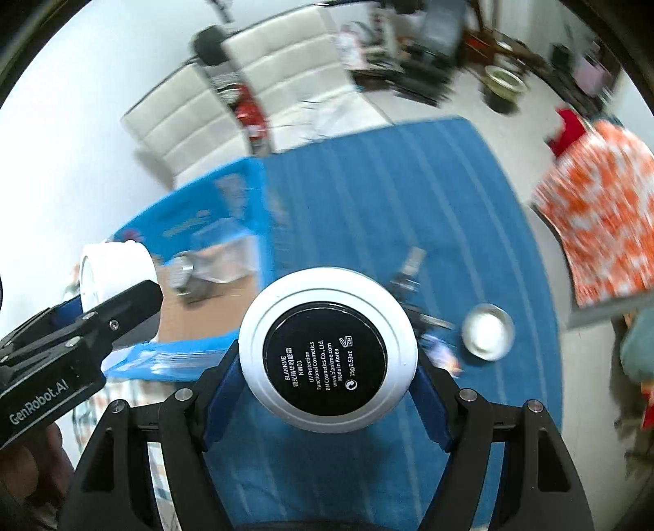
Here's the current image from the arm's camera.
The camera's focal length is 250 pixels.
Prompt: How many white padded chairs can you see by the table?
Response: Two chairs

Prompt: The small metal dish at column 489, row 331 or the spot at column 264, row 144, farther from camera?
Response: My answer is the spot at column 264, row 144.

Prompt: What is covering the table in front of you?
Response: The table is covered with a blue cloth with faint lighter stripes.

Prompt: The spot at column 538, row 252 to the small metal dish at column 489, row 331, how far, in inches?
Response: 6.2 in

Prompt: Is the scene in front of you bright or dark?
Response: The scene is bright and well lit.

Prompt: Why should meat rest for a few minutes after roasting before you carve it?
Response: Resting helps the meat hold on to its juices, so less runs out when it is cut.

